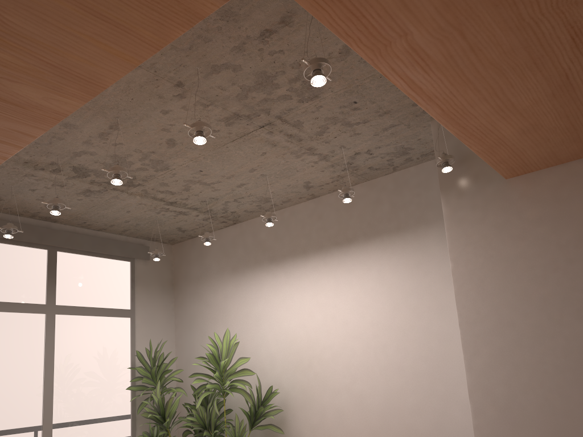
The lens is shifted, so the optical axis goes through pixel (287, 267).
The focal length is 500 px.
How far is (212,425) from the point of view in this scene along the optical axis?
4.87 m

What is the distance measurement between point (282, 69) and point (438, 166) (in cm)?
131

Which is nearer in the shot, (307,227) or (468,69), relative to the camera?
(468,69)

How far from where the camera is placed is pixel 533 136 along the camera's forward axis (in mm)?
2749

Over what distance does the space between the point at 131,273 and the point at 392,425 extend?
3.55 metres

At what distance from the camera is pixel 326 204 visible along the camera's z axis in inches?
205

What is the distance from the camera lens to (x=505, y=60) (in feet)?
6.63

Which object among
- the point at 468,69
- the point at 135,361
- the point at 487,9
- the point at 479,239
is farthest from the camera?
the point at 135,361

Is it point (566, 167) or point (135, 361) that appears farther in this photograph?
point (135, 361)

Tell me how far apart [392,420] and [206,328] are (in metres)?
2.61

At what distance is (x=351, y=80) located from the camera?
3170mm

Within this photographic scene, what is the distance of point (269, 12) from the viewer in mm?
2522

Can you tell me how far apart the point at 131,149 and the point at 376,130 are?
1.90m

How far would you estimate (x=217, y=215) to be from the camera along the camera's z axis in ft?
18.5

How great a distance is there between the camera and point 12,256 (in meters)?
5.08

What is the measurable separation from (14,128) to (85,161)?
2.20 meters

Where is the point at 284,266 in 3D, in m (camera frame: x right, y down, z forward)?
(-0.03, -0.01, 5.45)

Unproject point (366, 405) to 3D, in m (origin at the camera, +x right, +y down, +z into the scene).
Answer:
(0.73, 1.28, 4.63)

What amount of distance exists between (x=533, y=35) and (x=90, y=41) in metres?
1.57

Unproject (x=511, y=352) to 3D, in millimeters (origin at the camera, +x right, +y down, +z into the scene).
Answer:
(1437, 548, 3228)

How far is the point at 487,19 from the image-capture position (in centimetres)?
177

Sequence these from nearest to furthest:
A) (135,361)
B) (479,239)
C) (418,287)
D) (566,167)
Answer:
(566,167), (479,239), (418,287), (135,361)

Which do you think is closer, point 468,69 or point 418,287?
point 468,69
